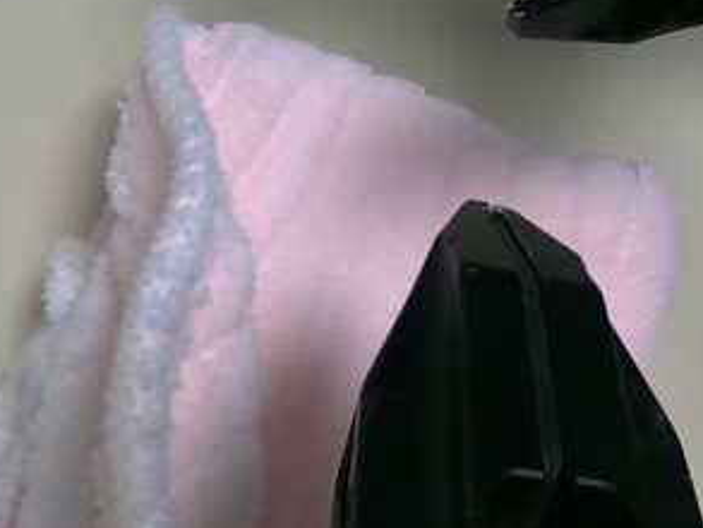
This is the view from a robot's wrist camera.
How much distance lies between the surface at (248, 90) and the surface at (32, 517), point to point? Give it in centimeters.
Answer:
10.1 centimetres
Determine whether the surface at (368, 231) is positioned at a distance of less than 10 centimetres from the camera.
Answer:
no
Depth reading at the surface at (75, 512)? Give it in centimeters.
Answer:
15.6 centimetres
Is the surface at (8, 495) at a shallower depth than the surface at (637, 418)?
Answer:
no
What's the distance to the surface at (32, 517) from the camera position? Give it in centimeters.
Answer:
15.9 centimetres
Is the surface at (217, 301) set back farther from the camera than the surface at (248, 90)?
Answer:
no
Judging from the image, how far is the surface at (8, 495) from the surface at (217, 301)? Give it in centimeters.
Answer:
4.7 centimetres
